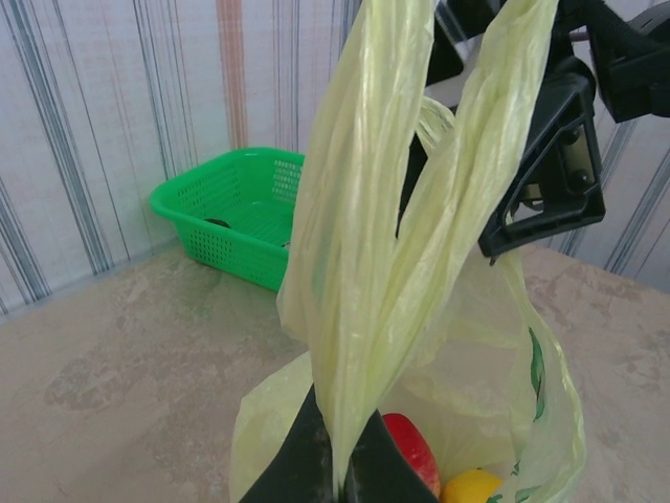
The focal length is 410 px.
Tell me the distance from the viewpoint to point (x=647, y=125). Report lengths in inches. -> 22.9 inches.
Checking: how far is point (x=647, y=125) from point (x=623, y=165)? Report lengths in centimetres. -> 6.2 centimetres.
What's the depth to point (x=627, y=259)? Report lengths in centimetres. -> 66.3 centimetres.
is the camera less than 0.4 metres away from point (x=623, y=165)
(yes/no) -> No.
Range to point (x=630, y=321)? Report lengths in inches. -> 21.2 inches.
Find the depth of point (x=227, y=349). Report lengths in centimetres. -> 46.0 centimetres.
